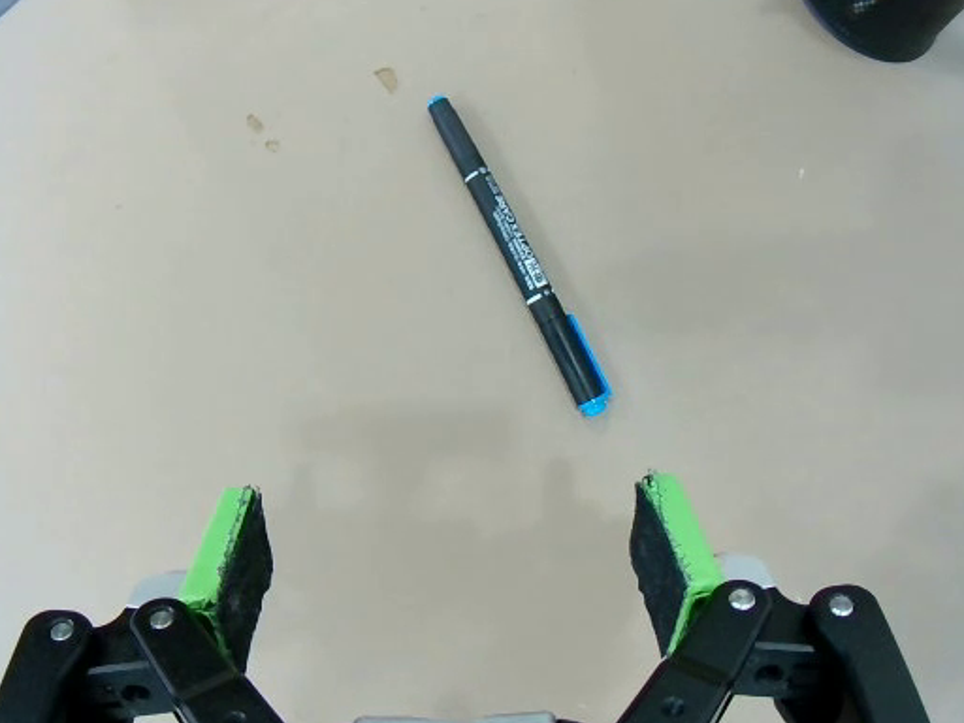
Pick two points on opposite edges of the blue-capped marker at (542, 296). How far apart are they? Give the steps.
Actual span: about 13.2 cm
Opposite edges: (441, 96), (601, 412)
Apparent span = sqrt((601 - 441)^2 + (412 - 96)^2) = 354 px
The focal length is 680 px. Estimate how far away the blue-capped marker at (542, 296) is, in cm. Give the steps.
Depth = focal length * actual span / apparent span = 680 * 13.2 / 354 = 25.4 cm
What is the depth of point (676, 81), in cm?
24.8
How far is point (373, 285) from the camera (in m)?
0.257
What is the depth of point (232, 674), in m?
0.082
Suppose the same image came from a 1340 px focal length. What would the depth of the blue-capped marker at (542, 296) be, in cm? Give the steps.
Depth = focal length * actual span / apparent span = 1340 * 13.2 / 354 = 50.0 cm
